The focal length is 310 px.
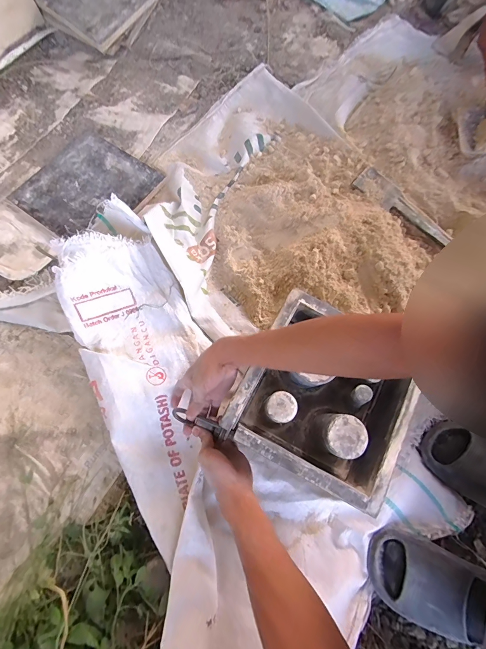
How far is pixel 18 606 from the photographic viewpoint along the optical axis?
45.4 centimetres

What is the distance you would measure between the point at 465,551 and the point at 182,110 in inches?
40.72

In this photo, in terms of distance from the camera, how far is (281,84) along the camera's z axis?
72.2 cm

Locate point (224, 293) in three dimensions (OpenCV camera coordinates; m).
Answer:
(-0.037, -0.060, 0.609)

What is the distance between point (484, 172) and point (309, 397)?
0.671 metres

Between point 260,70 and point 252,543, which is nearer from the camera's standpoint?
point 252,543

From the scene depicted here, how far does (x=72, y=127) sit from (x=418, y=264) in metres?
0.845

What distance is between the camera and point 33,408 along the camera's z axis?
1.844 feet

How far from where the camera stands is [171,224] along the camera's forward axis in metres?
0.609

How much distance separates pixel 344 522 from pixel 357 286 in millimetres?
411

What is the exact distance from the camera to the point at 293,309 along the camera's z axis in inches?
18.89

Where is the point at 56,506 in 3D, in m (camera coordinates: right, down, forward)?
(-0.310, 0.302, 0.511)

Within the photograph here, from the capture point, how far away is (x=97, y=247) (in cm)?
54.9

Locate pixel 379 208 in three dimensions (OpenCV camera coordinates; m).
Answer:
(0.284, -0.241, 0.640)

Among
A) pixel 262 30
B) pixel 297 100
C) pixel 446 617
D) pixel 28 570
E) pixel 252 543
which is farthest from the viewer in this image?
pixel 262 30

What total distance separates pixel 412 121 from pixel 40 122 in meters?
0.889

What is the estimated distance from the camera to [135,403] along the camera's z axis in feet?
1.721

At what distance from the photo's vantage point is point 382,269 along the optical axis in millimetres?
578

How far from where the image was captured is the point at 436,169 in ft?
2.272

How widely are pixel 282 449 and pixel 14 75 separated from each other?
106.2 centimetres

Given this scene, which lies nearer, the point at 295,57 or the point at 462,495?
the point at 462,495

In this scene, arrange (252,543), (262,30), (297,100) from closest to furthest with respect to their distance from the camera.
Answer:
(252,543) → (297,100) → (262,30)

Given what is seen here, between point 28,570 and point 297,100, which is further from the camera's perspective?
point 297,100
